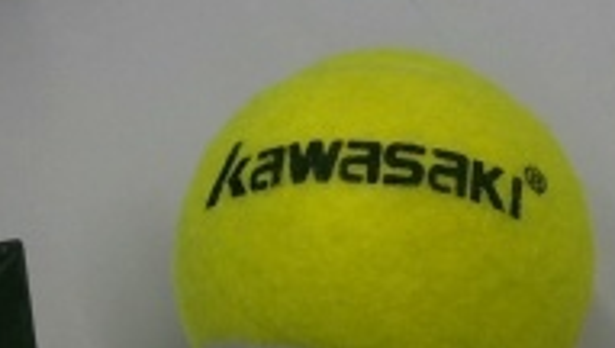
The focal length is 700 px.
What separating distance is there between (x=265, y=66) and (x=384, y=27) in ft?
0.110

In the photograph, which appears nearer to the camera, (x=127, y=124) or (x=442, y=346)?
(x=442, y=346)

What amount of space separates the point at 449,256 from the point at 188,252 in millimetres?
38

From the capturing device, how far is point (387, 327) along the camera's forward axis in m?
0.084

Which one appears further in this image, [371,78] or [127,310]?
[127,310]

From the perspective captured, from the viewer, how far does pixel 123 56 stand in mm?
185

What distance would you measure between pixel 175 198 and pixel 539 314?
96 mm

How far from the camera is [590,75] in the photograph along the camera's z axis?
17.8cm

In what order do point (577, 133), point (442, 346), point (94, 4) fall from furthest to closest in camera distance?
1. point (94, 4)
2. point (577, 133)
3. point (442, 346)

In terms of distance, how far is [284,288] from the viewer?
8.7cm

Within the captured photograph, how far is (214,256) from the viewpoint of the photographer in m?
0.095

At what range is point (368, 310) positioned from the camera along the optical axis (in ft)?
0.276

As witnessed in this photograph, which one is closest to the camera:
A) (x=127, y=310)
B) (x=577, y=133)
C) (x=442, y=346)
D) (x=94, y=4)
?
(x=442, y=346)

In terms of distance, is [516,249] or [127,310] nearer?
[516,249]

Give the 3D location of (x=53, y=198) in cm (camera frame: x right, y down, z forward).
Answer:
(-5.9, 0.6, 16.3)

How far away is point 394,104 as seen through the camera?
9.2 cm

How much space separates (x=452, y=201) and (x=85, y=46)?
13.2cm

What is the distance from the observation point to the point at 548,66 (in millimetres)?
180

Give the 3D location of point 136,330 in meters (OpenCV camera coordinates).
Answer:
(-0.036, 0.033, 0.145)

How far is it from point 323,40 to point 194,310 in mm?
104

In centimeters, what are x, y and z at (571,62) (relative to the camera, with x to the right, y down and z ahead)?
(6.7, -2.8, 18.0)

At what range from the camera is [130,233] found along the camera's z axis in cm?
15.8
